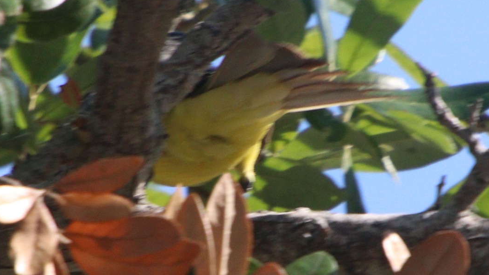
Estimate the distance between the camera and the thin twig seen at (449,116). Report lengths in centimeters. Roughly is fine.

60 centimetres.

